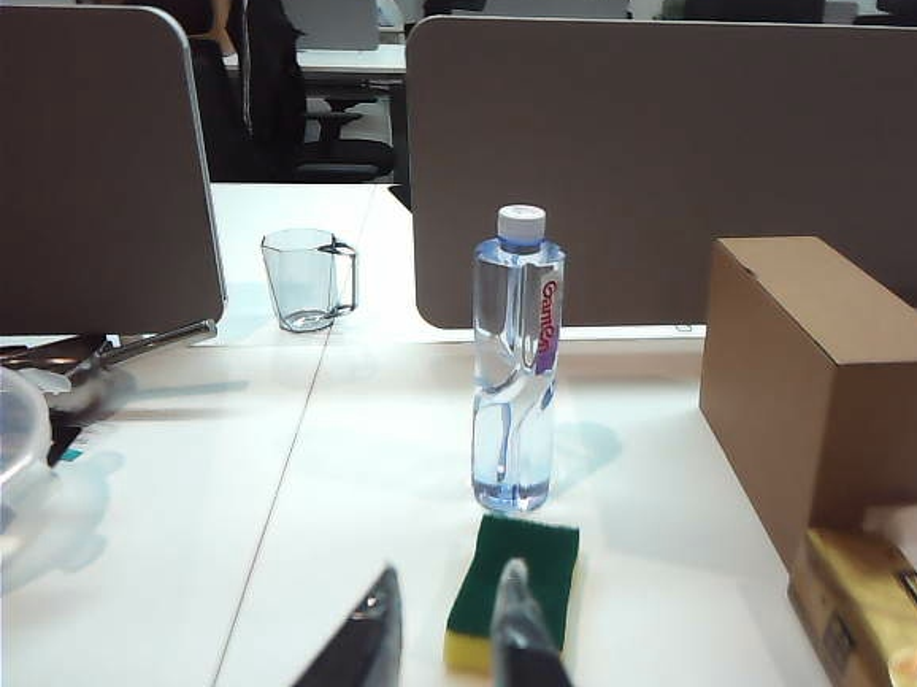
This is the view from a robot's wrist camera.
The fingertips would come level with the bottle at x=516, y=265 after a forward move of thirty-seven centimetres.
Aiming the tool tip at the tissue pack at x=879, y=630 without moving forward requires twenty centimetres right and twenty-six centimetres down.
To grasp the sponge, the jaws have to slide right.
Lining my fingers up with the box at x=833, y=400 takes a sideways move of nineteen centimetres right.
The forward offset of the sponge from the gripper's fingertips along the approach axis is twenty-eight centimetres.
